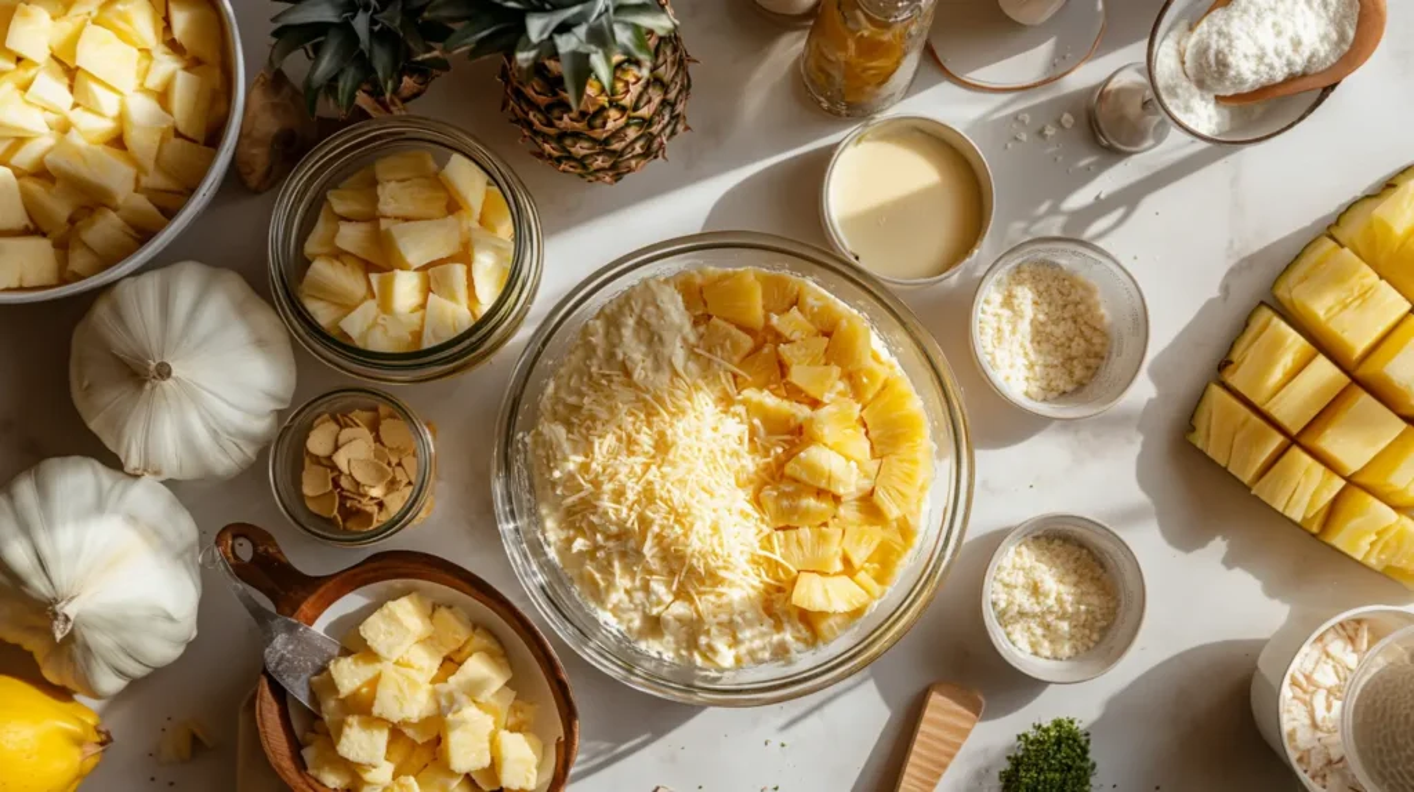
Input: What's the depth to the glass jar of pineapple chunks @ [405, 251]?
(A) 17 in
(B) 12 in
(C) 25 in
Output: (C) 25 in
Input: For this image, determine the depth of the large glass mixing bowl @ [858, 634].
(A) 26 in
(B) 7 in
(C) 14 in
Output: (A) 26 in
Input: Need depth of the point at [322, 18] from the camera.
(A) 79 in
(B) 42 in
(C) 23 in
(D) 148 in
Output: (C) 23 in
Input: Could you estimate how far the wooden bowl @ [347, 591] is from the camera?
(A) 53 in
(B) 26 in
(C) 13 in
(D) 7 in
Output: (B) 26 in
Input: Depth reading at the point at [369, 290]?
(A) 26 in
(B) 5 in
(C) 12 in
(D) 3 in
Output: (A) 26 in
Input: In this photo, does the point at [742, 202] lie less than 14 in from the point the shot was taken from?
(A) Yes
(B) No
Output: (B) No
